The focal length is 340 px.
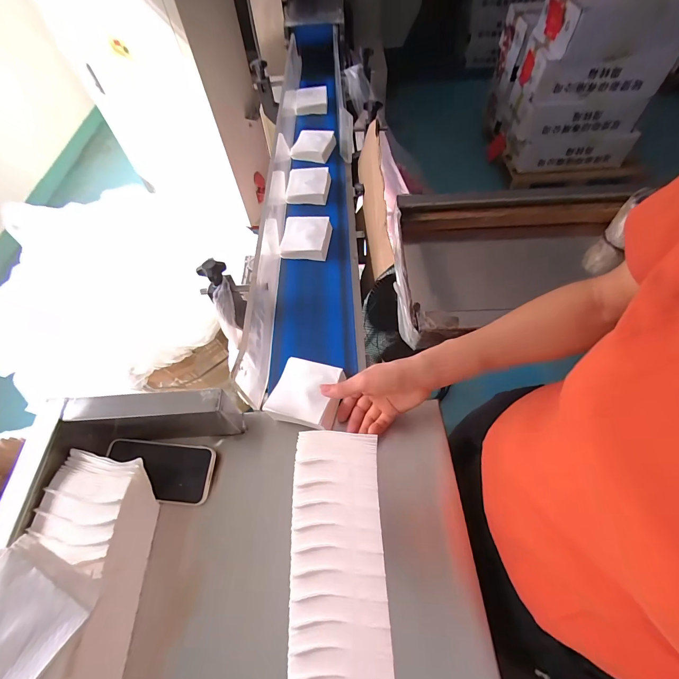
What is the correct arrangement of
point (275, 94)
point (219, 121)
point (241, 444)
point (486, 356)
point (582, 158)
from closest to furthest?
point (486, 356)
point (241, 444)
point (275, 94)
point (219, 121)
point (582, 158)

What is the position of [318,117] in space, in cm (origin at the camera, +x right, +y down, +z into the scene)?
(-6.7, -70.5, 107.0)

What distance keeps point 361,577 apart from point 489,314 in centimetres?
36.6

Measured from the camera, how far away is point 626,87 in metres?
1.94

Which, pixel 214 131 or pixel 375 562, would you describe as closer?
pixel 375 562

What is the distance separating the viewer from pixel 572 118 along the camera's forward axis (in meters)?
1.98

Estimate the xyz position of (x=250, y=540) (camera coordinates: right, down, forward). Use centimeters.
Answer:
(-12.1, 27.1, 45.4)

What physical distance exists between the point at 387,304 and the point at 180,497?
0.74m

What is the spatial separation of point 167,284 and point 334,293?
77.0 centimetres

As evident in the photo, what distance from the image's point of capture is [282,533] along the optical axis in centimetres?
46.0

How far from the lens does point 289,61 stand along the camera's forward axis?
1185 mm

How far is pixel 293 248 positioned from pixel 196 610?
57.4 centimetres

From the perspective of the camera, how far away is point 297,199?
2.543ft

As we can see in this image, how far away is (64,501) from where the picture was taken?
1.245ft

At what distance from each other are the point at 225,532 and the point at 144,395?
212mm

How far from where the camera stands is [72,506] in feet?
1.24

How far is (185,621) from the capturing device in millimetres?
408

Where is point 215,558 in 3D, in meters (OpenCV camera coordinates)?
(-0.162, 0.288, 0.442)

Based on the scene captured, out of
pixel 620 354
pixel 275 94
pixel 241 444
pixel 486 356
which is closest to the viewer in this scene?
pixel 620 354

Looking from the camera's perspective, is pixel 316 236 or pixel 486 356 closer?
pixel 486 356

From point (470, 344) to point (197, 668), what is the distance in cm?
49.0

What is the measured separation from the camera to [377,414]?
1.562 ft

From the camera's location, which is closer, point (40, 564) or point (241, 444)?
point (40, 564)
